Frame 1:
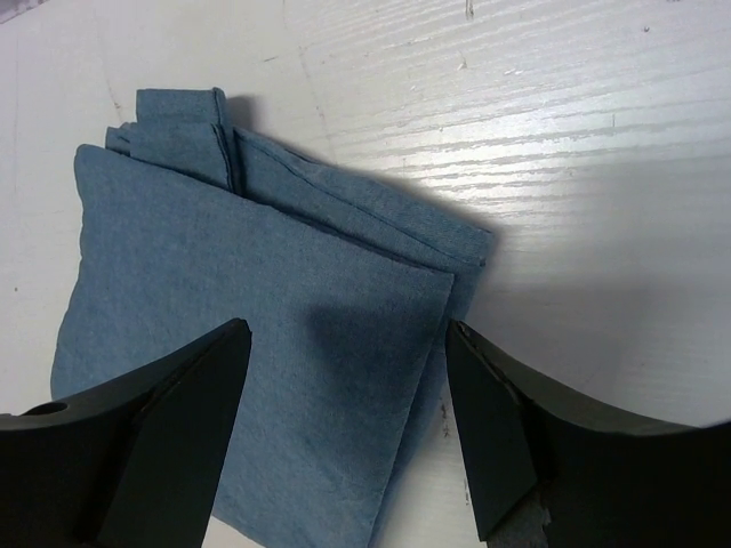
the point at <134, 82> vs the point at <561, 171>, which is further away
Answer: The point at <134, 82>.
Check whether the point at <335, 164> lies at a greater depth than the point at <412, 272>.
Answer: Yep.
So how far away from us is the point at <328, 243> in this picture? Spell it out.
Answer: Seventeen centimetres.
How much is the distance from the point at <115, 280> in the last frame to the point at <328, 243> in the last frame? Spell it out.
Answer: Thirteen centimetres.
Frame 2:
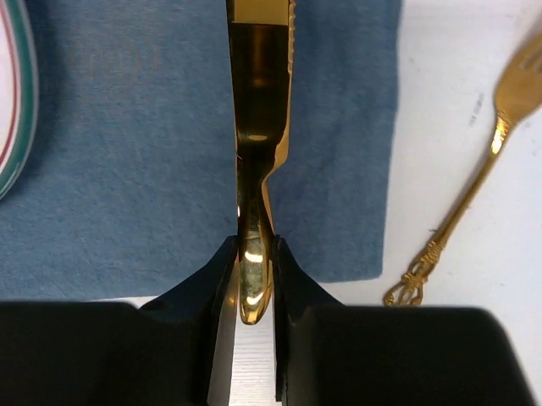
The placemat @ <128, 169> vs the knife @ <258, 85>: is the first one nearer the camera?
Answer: Nope.
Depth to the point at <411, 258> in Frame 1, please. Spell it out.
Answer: Seventeen centimetres.
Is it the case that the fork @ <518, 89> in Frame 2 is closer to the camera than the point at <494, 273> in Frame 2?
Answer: Yep.
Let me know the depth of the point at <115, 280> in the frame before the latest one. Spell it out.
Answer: Twenty-three centimetres.
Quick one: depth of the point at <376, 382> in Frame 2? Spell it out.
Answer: Three centimetres.
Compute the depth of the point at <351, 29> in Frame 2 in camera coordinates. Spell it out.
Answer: Thirteen centimetres.
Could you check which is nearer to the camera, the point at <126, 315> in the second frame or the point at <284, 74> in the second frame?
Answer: The point at <126, 315> in the second frame.
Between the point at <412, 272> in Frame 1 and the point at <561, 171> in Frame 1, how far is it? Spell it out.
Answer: Six centimetres.
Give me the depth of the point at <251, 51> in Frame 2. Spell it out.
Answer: Ten centimetres.
